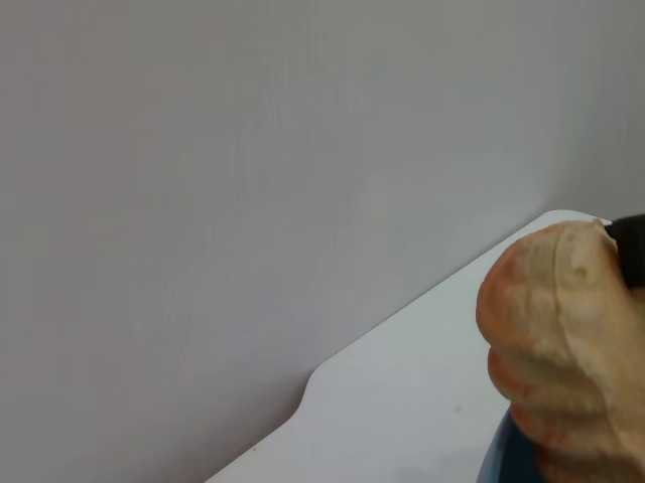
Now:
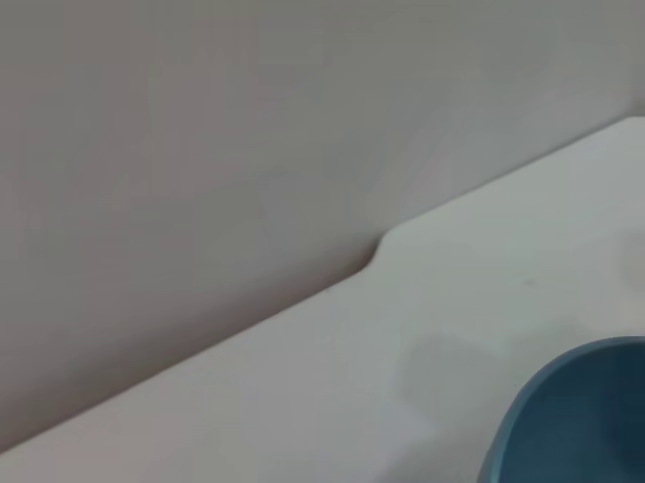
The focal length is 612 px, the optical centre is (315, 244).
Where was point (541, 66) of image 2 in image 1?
[442, 188]
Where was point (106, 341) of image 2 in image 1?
out of view
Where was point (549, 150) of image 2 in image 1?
[473, 257]
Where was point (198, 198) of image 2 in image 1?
[94, 386]
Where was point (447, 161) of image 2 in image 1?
[366, 290]
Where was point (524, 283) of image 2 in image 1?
[454, 408]
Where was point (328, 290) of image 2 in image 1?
[255, 446]
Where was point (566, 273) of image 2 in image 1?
[496, 390]
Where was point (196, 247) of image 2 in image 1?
[101, 432]
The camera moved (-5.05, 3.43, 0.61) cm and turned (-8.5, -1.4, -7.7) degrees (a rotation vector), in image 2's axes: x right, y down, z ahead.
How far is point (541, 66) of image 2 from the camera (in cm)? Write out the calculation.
Match in image 1: (442, 188)
Lens distortion: small
With the camera's turn undone = (442, 188) rotated by (8.5, 1.4, 7.7) degrees = (474, 113)
Disparity in x = 474 - 541 = -67 px
Pixels from centre = 474 - 315 = 159 px
Depth = (focal length * move right - pixels from centre * move ahead) / disparity = (612 * (-5.05) - 159 * 0.61) / (-67) = (-3090.6 - 96.99) / (-67) = -3187.59 / (-67) = 47.6 cm
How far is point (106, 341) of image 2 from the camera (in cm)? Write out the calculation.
Match in image 1: out of view, so can't triangulate
Depth: about 33.7 cm
